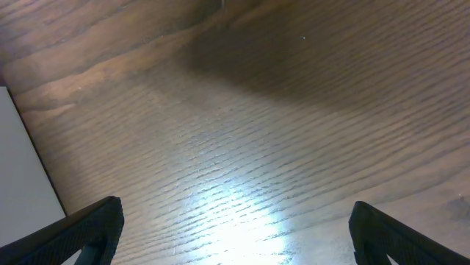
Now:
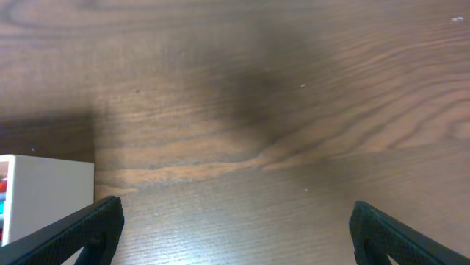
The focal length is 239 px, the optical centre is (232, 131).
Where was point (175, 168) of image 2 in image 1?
[111, 61]
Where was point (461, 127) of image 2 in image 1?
out of view
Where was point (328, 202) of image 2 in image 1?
[340, 46]
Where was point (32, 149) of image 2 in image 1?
out of view
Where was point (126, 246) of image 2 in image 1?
[88, 174]
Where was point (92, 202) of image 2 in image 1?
[24, 134]
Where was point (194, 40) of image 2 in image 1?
out of view
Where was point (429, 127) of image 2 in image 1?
out of view
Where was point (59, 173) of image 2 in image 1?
out of view
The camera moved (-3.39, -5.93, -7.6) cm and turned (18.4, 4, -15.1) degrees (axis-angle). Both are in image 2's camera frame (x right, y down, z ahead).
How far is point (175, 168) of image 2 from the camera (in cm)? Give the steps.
Same point in image 1: (111, 61)
Lens distortion: small
Without the rotation = (111, 61) rotated by (-18.4, -4, 15.1) degrees = (110, 108)
Shift in x = 110 - 175 = -65 px
Pixels from centre = 110 - 232 = -122 px
Depth = (focal length × move right - pixels from centre × move ahead) / shift = (239 × (-3.39) - (-122) × (-7.6)) / (-65) = (-810.21 - 927.2) / (-65) = -1737.41 / (-65) = 26.7 cm
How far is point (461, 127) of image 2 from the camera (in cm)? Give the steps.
Same point in image 1: out of view, so can't triangulate
Estimated depth ≈ 27.2 cm
